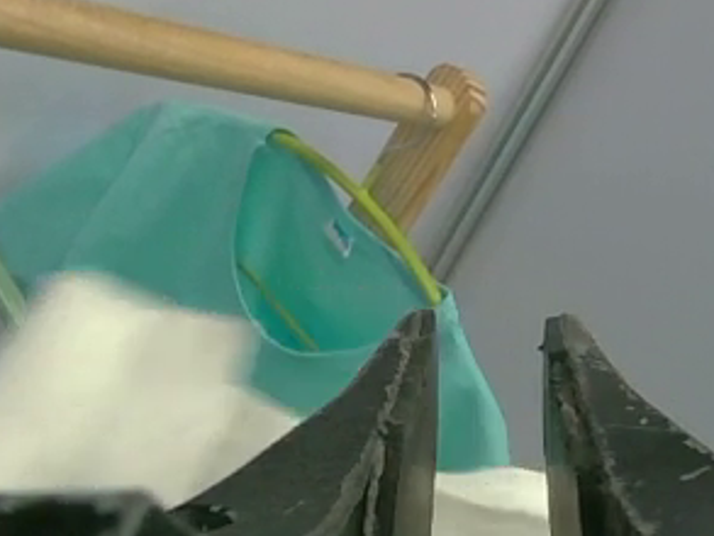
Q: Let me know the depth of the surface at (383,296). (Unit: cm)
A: 62.0 cm.
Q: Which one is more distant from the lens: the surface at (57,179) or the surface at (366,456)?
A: The surface at (57,179).
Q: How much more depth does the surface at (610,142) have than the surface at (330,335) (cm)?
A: 33.3 cm.
